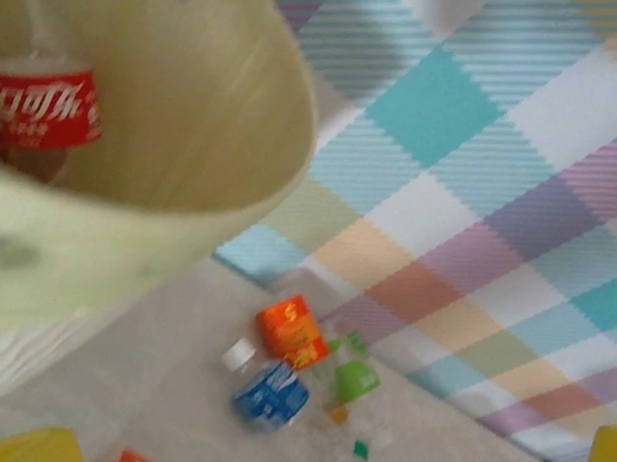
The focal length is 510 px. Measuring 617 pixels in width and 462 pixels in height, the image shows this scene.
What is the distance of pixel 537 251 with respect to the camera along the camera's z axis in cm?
54.4

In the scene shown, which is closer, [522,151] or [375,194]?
[522,151]

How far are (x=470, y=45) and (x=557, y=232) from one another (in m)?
0.231

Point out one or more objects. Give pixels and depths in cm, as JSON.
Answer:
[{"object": "red-labelled bottle", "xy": [45, 103], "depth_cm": 32.3}]

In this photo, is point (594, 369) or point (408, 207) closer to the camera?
point (408, 207)

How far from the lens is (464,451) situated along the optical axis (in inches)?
28.70

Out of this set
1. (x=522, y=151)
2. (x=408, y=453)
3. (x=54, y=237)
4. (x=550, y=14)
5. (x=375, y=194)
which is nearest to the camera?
(x=54, y=237)

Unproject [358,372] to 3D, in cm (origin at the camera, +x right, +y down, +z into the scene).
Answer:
(5.8, 16.4, 57.5)

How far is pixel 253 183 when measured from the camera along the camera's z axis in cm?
30.9

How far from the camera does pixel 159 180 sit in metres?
0.382

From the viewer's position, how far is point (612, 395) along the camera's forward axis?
0.720m

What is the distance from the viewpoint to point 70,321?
25.0 centimetres

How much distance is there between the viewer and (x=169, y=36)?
359mm

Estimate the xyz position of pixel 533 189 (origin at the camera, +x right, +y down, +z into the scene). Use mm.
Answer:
(222, -40, 491)

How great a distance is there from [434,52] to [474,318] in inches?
14.00

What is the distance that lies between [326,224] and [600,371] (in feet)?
1.514

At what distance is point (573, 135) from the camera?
446mm

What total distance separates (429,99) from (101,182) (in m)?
0.282
